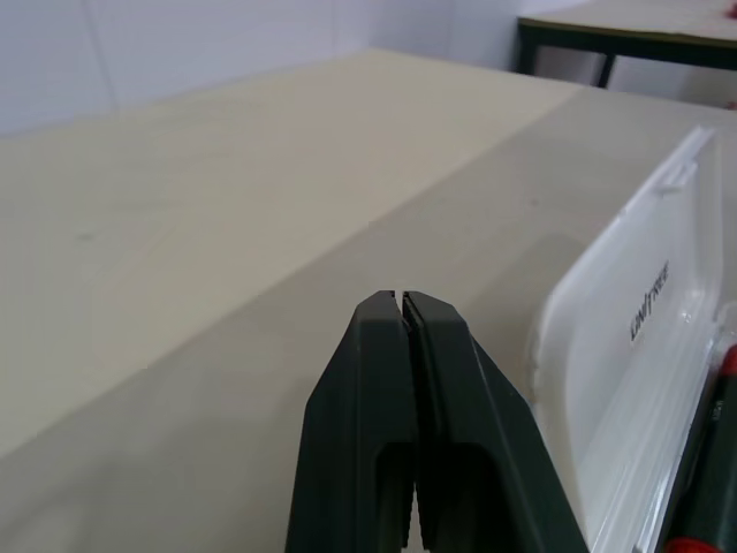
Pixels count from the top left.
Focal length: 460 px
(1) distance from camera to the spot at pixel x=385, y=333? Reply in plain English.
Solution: Roughly 0.074 m from the viewpoint.
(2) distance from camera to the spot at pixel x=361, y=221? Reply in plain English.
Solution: Roughly 0.309 m from the viewpoint.
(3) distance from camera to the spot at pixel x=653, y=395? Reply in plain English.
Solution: Roughly 0.175 m from the viewpoint.
